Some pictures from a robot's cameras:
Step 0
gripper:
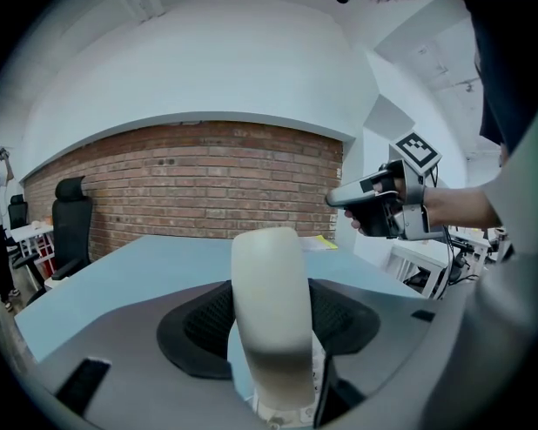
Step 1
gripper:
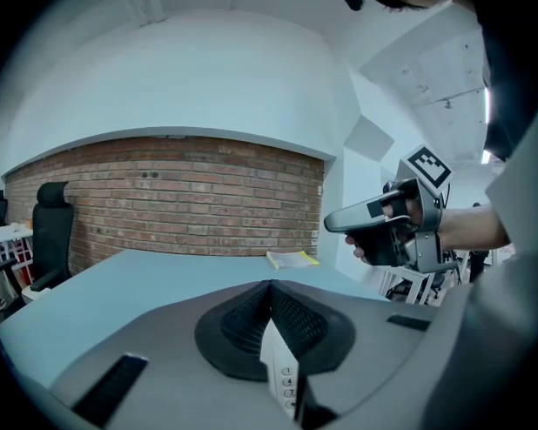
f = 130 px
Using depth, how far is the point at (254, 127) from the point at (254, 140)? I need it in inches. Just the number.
3.0
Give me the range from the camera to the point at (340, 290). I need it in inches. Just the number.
17.9
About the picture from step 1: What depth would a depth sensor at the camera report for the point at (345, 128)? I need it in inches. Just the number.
26.1
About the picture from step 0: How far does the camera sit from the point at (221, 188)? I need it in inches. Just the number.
27.7
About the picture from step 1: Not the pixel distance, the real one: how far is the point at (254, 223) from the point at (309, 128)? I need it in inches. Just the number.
26.4
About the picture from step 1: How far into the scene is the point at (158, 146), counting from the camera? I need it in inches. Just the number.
22.9
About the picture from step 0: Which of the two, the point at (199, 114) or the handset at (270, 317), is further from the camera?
point at (199, 114)
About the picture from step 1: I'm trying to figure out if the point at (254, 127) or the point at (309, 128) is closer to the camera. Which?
point at (254, 127)
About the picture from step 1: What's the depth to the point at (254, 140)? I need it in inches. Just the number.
26.3
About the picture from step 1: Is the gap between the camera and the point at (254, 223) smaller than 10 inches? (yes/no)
no
